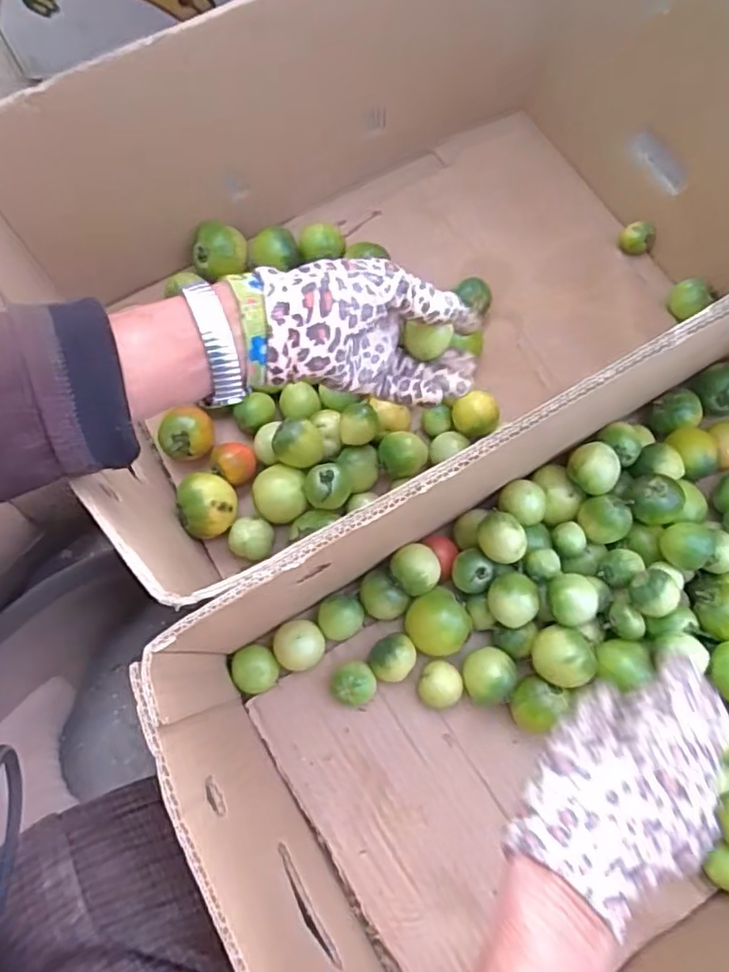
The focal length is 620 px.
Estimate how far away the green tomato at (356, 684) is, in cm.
47.2
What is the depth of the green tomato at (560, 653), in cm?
45.4
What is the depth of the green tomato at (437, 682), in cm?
47.4
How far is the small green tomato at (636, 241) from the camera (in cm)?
60.0
